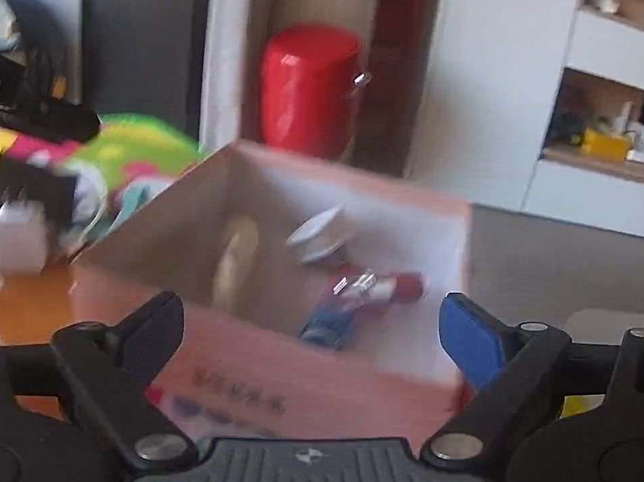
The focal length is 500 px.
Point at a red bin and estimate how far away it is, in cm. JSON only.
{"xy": [311, 74], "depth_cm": 115.8}
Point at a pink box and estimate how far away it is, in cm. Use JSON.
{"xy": [248, 368], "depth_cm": 21.5}
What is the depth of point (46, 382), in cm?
8.0
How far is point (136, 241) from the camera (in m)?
0.29
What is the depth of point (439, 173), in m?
1.73
